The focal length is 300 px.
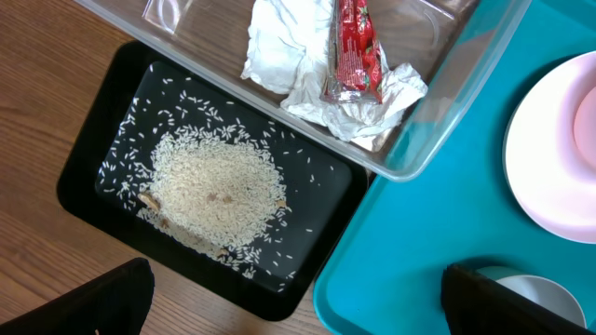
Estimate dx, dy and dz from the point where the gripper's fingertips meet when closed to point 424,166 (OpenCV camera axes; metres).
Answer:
(0.090, -0.035, 0.121)

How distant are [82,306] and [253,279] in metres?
0.29

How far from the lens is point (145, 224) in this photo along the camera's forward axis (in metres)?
0.34

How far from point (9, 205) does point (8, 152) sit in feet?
0.20

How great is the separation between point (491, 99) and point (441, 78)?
7.5cm

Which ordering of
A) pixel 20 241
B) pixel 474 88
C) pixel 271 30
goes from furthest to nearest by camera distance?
pixel 20 241 > pixel 271 30 > pixel 474 88

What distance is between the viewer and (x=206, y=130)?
320 millimetres

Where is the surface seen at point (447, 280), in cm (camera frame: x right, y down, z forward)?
(4.6, 3.5, 9.3)

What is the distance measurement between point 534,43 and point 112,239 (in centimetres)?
49.7

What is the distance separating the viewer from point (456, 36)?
29.6 centimetres

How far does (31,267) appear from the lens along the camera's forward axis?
354 millimetres

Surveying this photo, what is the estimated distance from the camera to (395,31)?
0.985ft

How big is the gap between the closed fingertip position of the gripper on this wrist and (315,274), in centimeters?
24.0

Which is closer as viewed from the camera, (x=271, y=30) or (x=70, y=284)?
(x=271, y=30)

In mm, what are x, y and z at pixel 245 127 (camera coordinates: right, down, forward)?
(-57, -43, 318)

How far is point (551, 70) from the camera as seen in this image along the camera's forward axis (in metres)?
0.30

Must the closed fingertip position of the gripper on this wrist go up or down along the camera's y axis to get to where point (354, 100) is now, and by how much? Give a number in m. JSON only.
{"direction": "up", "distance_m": 0.095}

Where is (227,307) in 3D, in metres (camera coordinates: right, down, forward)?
(-0.083, 0.161, 0.349)

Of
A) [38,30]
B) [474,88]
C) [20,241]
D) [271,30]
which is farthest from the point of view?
[20,241]

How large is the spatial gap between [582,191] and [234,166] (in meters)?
0.36

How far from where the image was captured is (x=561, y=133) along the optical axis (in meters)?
0.30

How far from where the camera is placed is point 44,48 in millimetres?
322

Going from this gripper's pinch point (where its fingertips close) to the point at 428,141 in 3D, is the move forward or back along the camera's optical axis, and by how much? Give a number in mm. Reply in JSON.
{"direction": "forward", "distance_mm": 122}

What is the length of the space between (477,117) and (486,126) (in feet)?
0.04

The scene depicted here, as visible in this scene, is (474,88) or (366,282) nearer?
(474,88)

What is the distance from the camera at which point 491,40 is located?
0.21m

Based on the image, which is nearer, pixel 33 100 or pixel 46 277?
pixel 33 100
